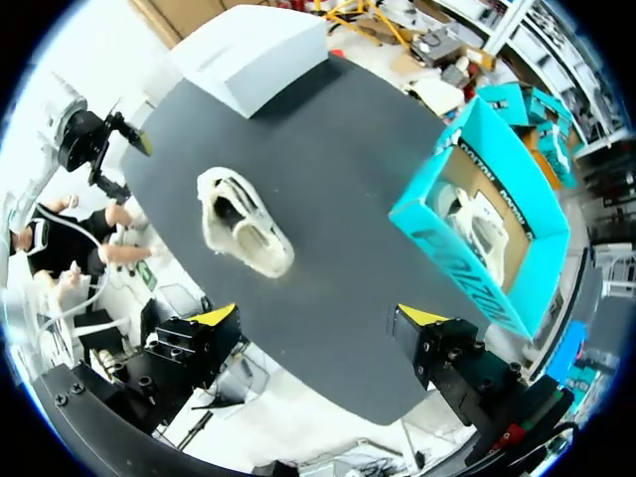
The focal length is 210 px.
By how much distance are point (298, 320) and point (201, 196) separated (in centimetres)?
31.6

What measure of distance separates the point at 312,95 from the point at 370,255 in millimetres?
390

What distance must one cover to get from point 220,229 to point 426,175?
0.36 m

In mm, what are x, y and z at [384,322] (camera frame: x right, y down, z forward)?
(131, 174, 385)

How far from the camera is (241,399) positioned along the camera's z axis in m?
0.78

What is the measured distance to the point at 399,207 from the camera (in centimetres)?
33.2

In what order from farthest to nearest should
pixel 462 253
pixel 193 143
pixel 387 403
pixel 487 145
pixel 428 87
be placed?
pixel 428 87
pixel 193 143
pixel 387 403
pixel 487 145
pixel 462 253

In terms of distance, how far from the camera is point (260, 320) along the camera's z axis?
400 mm

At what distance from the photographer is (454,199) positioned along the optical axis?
0.33 m

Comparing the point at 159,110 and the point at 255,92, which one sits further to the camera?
the point at 159,110

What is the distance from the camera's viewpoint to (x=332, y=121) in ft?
1.37

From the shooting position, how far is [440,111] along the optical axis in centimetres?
92.5

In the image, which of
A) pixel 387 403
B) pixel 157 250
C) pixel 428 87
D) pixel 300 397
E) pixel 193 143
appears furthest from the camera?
pixel 157 250

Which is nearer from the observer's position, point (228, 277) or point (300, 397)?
point (228, 277)

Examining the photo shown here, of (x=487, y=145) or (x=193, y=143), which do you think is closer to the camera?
(x=487, y=145)

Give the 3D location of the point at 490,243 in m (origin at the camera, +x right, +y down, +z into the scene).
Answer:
(0.344, 0.016, 0.318)

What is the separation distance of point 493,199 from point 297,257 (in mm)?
488

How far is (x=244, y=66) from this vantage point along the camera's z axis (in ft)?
0.94

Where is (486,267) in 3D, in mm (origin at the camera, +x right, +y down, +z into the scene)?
(360, 69, 343)

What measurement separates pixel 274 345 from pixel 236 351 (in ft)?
2.72

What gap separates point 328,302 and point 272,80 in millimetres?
500

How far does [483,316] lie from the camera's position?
1.189ft

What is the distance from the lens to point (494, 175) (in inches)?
13.97
